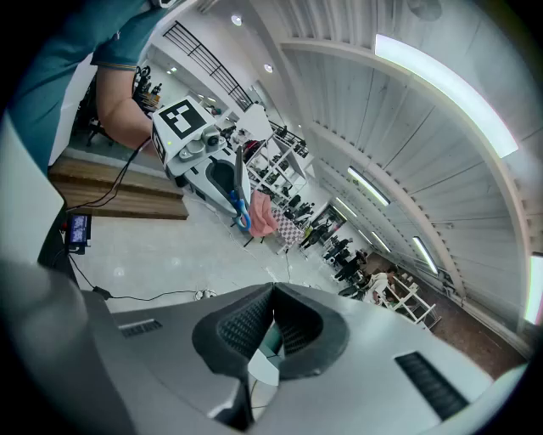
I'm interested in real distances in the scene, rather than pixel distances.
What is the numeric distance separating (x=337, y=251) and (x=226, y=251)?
28.173ft

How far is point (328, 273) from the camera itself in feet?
24.689

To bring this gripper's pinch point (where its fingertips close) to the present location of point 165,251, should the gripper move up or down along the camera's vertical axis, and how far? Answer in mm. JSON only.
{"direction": "down", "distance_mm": 570}

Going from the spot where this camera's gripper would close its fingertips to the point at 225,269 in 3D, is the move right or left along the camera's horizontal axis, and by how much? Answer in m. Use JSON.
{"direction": "left", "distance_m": 1.060}

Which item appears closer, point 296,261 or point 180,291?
point 180,291

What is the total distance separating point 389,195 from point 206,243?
21.056 ft

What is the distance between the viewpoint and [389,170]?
3296 mm

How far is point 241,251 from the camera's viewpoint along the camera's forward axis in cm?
354.0

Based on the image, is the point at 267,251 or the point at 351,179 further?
the point at 351,179

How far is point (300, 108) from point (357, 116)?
226.1 centimetres

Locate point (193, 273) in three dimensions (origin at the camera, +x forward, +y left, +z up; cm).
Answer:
(203.7, 146.3, -104.8)

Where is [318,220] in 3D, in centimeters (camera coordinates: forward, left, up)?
(962.1, -351.4, -25.4)

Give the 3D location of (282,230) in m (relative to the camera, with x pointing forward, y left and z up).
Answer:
(4.835, -0.339, -0.512)

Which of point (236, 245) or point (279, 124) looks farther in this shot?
point (279, 124)

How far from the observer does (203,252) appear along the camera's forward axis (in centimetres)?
256.3

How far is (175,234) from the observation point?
233.6 centimetres

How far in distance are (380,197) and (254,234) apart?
465.5 centimetres

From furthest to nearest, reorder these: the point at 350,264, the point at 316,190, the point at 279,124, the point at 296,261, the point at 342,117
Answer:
the point at 279,124
the point at 316,190
the point at 350,264
the point at 296,261
the point at 342,117

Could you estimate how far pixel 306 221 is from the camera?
15.924 feet

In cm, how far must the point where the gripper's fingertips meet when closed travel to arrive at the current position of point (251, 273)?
337.0

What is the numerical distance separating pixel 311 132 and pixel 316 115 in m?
1.007

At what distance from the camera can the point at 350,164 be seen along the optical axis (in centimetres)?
499.7

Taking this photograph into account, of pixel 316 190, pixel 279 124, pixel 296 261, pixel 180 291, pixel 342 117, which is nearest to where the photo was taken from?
pixel 180 291

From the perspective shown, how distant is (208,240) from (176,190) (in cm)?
156.7

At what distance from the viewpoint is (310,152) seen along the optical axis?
681.6 cm

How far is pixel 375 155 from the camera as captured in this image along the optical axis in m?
3.333

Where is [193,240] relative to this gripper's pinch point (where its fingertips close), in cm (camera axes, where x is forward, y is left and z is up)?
(249.7, 180.2, -46.2)
